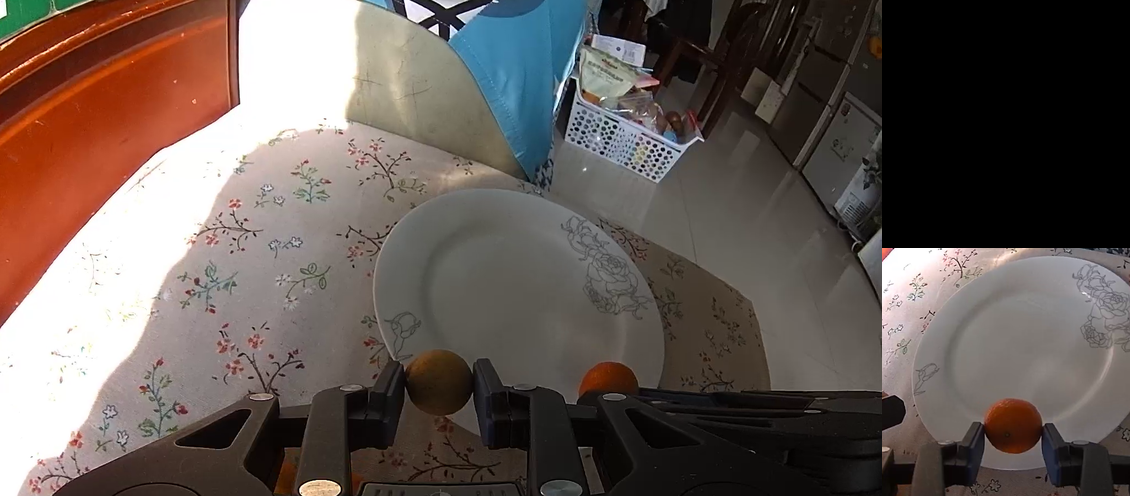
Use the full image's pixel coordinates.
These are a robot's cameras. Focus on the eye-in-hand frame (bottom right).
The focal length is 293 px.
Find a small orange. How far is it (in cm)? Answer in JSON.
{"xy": [1013, 426], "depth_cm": 13.9}
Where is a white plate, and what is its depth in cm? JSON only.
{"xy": [1031, 348], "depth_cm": 24.2}
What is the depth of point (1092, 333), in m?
0.23
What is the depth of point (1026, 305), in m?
0.27
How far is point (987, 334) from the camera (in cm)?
26.5
